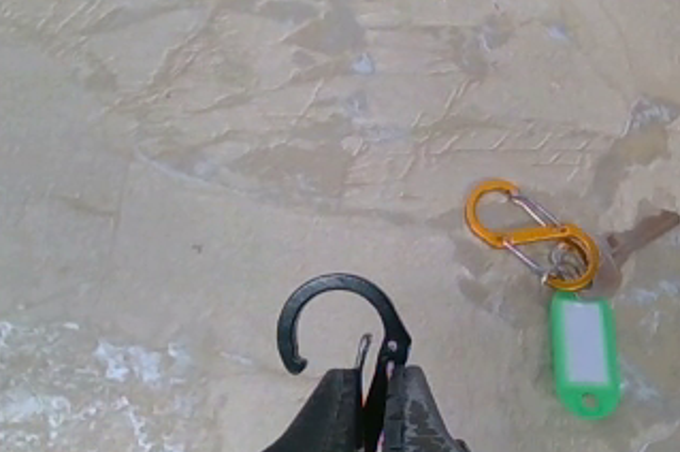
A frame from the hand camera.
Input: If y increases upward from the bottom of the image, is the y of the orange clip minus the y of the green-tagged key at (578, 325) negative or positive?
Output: Positive
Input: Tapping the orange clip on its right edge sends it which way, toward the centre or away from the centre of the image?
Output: Toward the centre
